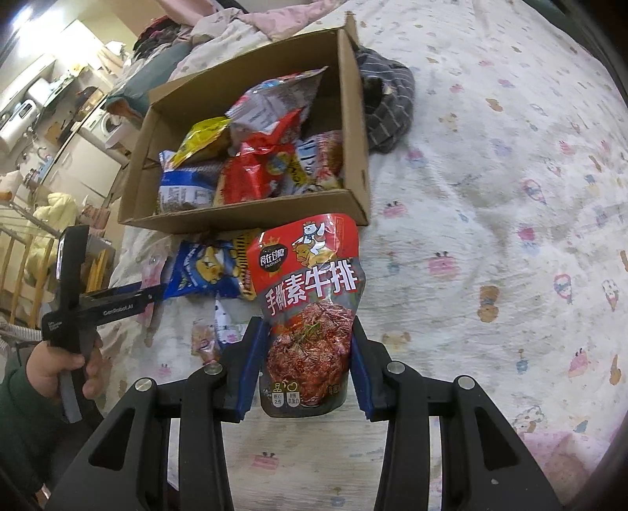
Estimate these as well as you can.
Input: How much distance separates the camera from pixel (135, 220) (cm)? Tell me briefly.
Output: 21.8 cm, roughly.
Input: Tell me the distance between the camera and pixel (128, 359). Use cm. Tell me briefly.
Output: 25.6 cm, roughly.
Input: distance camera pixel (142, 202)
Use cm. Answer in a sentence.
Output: The depth is 26.5 cm.
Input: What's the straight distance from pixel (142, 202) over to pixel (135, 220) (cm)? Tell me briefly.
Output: About 6.5 cm, straight-line.
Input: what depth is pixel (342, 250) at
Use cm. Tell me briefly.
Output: Looks like 11.6 cm.
